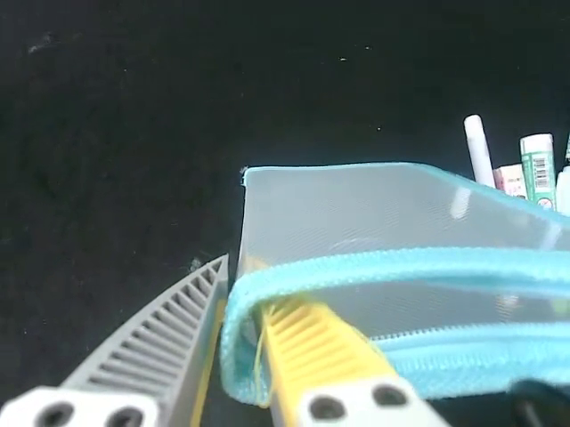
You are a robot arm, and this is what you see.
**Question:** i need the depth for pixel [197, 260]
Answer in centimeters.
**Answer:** 29.3cm

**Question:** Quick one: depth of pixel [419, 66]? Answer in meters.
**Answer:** 0.308m

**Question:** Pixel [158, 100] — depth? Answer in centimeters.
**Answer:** 30.2cm

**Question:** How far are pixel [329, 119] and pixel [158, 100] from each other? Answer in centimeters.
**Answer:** 12.7cm

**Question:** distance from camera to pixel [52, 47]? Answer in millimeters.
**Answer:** 303mm

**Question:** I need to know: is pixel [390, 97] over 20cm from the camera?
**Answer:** yep

